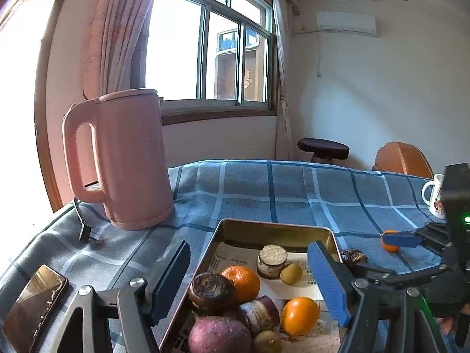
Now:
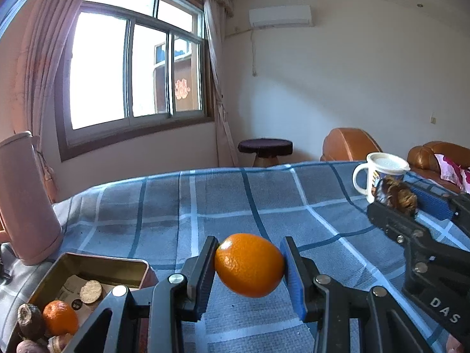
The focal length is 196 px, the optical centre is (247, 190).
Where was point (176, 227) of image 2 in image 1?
[308, 208]
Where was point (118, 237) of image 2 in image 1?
[252, 210]
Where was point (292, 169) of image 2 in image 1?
[382, 175]
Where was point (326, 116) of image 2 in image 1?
[382, 127]
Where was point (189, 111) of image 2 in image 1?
[254, 101]
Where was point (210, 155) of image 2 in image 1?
[270, 148]
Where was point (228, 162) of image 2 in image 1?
[285, 157]
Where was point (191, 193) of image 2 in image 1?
[314, 182]
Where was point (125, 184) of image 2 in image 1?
[248, 164]
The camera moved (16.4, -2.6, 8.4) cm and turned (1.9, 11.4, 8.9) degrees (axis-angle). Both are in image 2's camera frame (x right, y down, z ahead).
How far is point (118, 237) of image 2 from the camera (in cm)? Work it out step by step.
Match in image 1: (252, 210)
Lens distortion: too large to triangulate
Depth ≈ 27.2 cm
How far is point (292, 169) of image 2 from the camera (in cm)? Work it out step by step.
Match in image 1: (382, 175)
Lens distortion: too large to triangulate
Depth ≈ 40.7 cm
